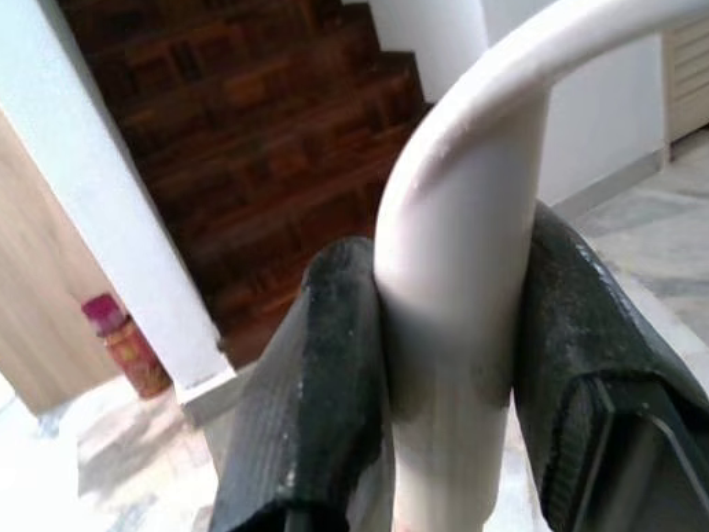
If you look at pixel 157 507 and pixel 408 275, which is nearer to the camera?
pixel 408 275

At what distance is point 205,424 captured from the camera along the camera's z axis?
4.470ft

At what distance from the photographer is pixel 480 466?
0.096 m

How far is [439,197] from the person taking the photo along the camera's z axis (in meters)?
0.063

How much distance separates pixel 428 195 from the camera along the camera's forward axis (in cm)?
6.4

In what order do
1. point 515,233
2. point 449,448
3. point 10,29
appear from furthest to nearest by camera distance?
point 10,29
point 449,448
point 515,233

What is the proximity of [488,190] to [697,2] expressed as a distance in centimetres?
4.7

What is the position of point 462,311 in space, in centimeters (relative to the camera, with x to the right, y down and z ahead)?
(1.4, 0.6, 7.1)

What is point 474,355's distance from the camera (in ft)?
0.248

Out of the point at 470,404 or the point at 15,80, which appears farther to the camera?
the point at 15,80

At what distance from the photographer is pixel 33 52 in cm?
99.9

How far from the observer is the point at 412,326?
0.075 metres

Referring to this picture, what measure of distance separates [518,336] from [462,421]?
0.018m

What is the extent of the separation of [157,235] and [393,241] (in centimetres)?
118.5

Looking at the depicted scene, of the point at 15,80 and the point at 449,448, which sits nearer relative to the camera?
the point at 449,448

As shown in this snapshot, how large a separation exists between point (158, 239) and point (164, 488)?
535mm

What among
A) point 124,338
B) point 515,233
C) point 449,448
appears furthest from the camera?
point 124,338

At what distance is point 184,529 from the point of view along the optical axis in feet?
3.631

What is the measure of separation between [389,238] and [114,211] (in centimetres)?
117.0

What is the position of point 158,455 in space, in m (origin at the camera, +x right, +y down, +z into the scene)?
(-0.454, 0.441, 1.327)

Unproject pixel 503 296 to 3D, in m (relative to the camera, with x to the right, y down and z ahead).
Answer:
(0.019, 0.004, 0.071)

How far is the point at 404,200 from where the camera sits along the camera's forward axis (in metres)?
0.066

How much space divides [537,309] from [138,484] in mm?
1380
